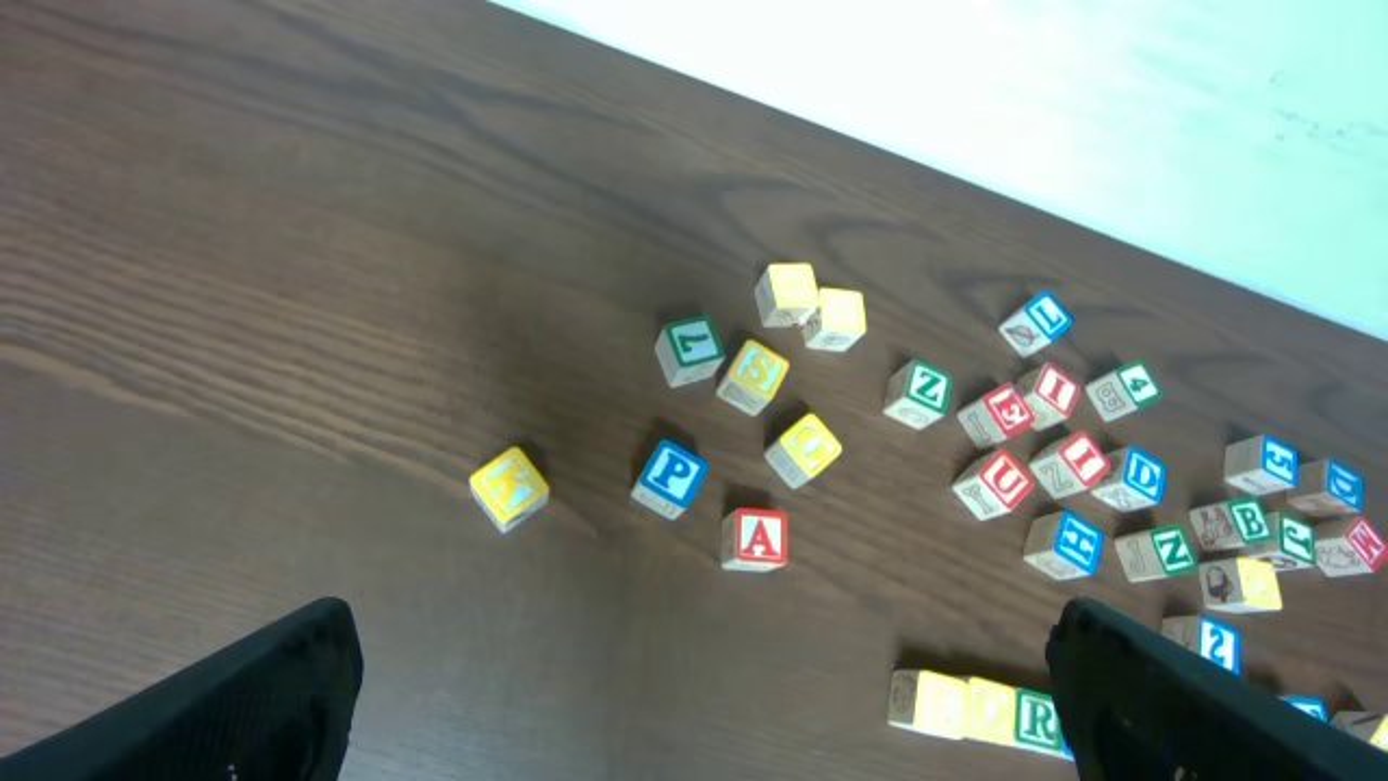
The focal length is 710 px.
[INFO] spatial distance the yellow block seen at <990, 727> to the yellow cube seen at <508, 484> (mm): 288
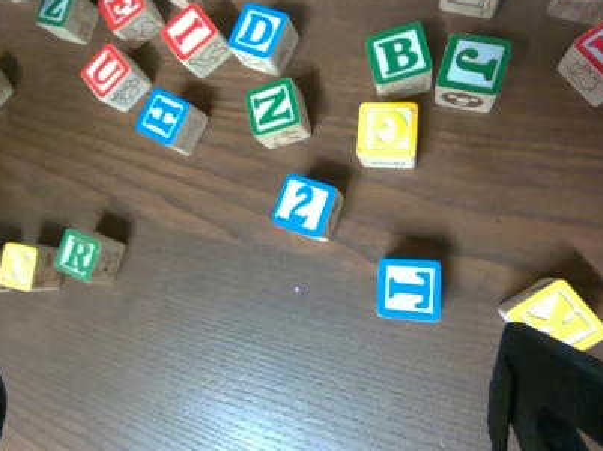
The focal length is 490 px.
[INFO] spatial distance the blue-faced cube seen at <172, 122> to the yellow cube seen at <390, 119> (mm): 131
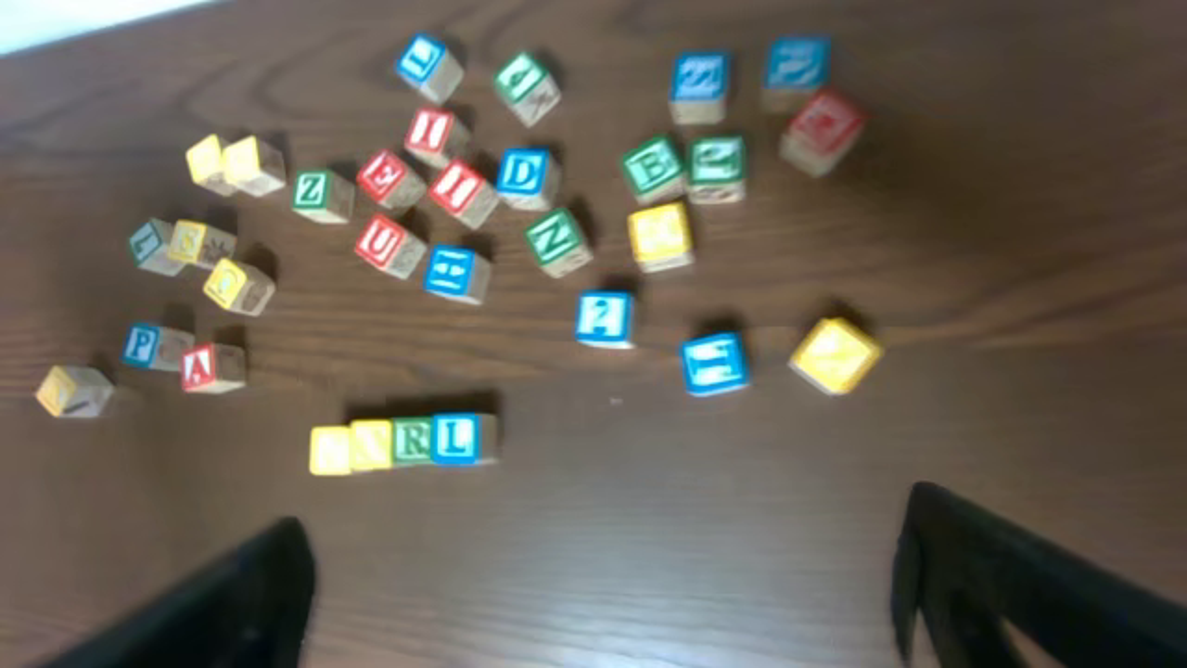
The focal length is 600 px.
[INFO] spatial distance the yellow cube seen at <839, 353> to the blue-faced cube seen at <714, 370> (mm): 66
